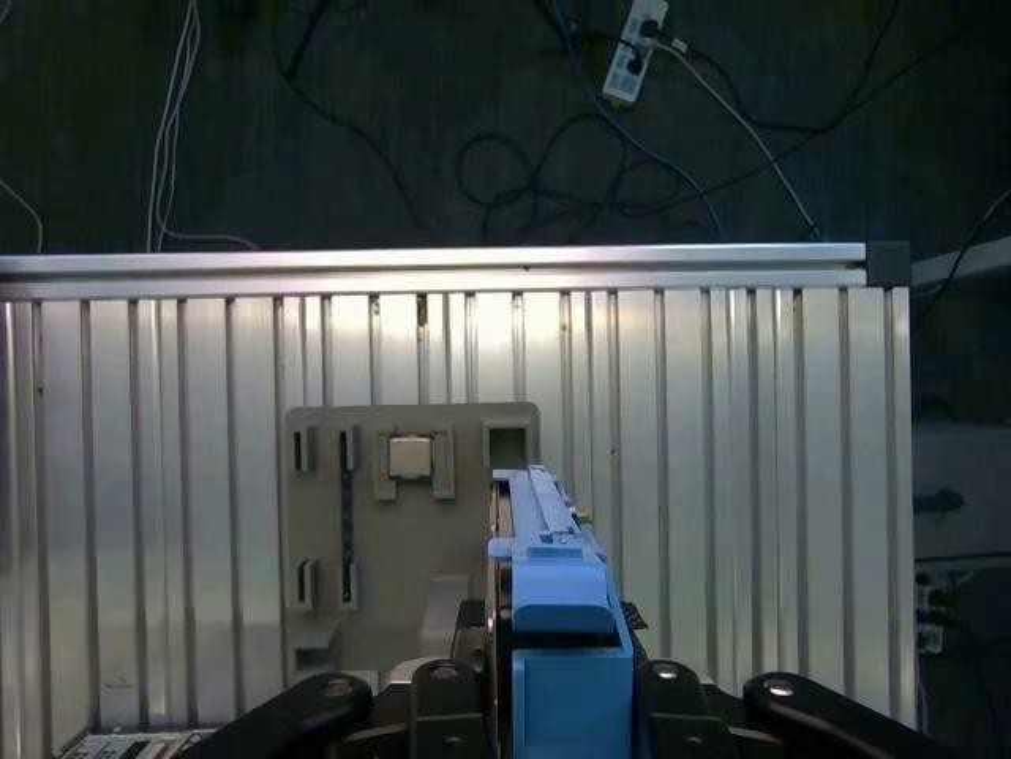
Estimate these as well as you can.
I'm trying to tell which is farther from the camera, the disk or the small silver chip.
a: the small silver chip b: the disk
a
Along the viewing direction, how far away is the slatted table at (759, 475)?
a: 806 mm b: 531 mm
b
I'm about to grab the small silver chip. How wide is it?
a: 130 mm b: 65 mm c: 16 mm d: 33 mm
d
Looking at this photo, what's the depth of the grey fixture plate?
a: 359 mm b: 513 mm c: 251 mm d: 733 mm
b
